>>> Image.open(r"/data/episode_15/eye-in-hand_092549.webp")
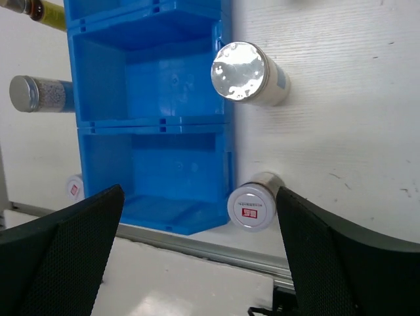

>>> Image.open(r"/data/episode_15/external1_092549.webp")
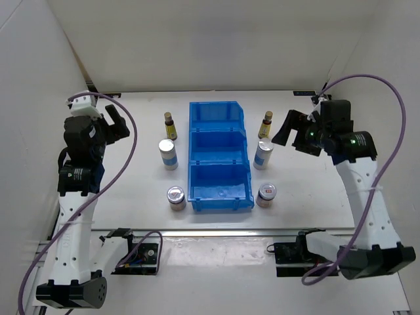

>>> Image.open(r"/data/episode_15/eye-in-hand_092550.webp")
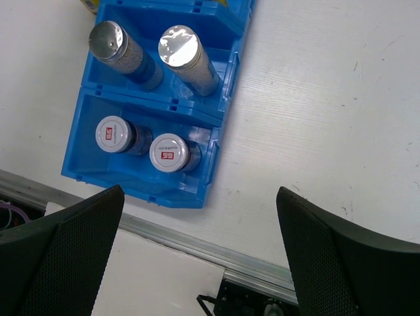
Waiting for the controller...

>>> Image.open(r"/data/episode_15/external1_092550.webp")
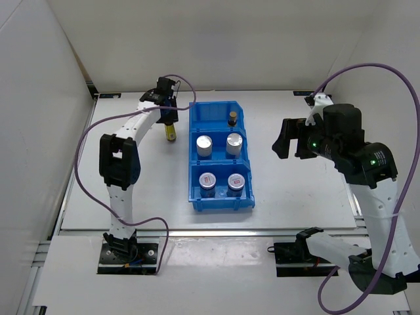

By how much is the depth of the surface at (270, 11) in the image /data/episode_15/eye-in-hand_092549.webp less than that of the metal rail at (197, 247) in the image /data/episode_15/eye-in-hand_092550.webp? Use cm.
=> 12.1 centimeters.
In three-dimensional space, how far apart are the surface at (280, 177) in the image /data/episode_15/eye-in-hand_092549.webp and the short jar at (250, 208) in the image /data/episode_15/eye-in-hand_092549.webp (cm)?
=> 10.0 centimeters.
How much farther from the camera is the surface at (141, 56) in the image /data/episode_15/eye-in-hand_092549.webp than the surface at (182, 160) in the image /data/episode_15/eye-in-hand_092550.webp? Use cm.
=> 7.7 centimeters.
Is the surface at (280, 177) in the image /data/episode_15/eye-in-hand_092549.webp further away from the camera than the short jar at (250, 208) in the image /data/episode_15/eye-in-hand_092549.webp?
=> Yes.
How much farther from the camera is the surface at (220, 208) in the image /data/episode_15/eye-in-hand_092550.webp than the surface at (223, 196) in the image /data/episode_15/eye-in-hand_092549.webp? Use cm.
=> 9.4 centimeters.
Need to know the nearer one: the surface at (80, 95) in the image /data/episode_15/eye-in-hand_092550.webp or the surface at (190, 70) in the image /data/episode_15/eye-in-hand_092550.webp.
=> The surface at (190, 70) in the image /data/episode_15/eye-in-hand_092550.webp.
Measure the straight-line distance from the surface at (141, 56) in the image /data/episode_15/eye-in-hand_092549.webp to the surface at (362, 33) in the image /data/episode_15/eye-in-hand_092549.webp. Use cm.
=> 35.7 centimeters.
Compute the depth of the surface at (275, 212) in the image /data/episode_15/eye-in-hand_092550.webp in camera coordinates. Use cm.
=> 46.0 centimeters.
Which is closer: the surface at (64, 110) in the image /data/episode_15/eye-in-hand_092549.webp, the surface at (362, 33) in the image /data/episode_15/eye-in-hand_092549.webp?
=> The surface at (362, 33) in the image /data/episode_15/eye-in-hand_092549.webp.
